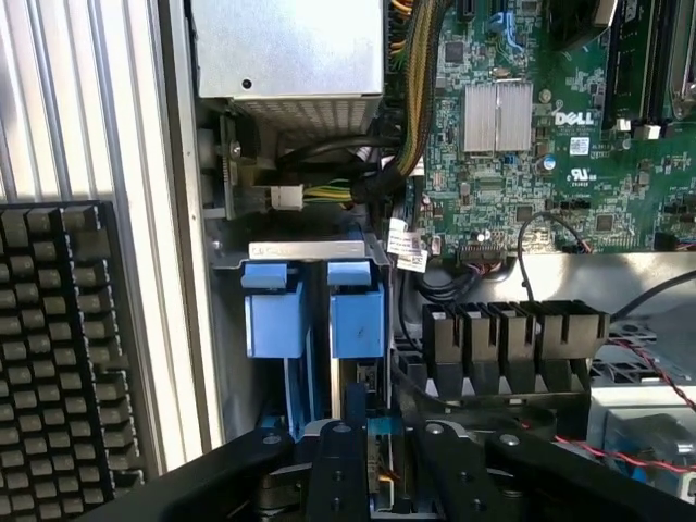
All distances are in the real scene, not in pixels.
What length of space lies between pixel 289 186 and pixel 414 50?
8.8cm

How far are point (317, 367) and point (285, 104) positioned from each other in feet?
0.423

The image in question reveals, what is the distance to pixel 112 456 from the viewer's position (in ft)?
1.063

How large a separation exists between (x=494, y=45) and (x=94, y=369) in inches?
14.27

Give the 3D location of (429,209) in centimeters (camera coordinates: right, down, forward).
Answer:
(5.7, -4.0, 30.1)

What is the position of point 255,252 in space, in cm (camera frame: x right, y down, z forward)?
(-3.6, -0.5, 16.6)

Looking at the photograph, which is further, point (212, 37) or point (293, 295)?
point (293, 295)

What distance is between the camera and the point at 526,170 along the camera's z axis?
0.295m

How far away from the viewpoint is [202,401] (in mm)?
356

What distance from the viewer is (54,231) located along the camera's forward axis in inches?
11.37

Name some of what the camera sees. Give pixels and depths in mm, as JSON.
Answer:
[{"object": "disk", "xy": [365, 327], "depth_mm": 172}]

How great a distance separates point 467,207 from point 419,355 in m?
0.110

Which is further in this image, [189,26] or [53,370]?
[53,370]

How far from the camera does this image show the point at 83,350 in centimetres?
30.8

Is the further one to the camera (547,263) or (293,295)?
(547,263)

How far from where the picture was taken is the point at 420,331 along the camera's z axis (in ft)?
1.060

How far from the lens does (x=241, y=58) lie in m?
0.143

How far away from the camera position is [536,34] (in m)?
0.278
